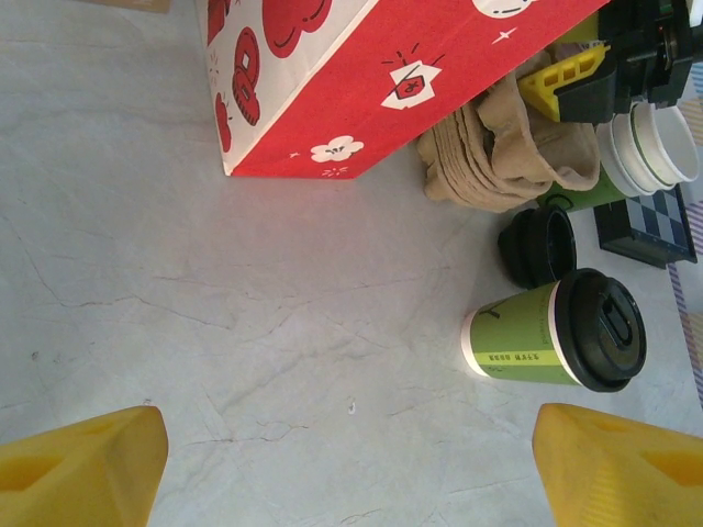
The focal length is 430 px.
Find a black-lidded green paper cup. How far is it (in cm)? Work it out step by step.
Pixel: (572, 332)
Endpoints: (548, 383), (562, 280)
Span in pixels = √((562 − 548)² + (383 − 280)²) = 104 px
Real span ≈ 7.6 cm
Depth = focal length × real span / span in pixels = 430 × 7.6 / 104 = 31.4 cm
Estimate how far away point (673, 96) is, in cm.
28.1
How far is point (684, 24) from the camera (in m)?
0.25
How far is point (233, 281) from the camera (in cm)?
28.4
